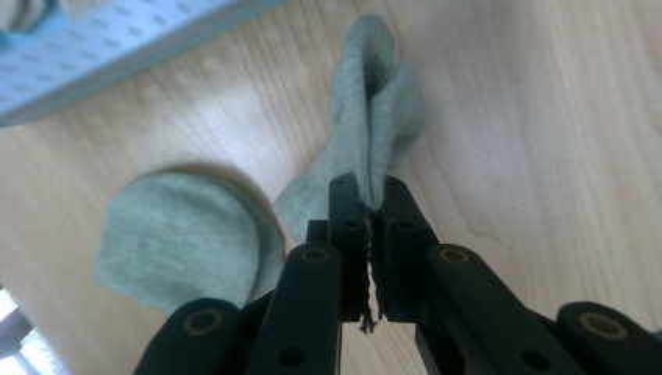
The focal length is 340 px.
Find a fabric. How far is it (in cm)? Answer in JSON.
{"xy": [191, 241], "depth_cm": 15.7}
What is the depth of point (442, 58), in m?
0.153
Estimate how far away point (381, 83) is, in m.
0.125
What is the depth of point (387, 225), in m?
0.081
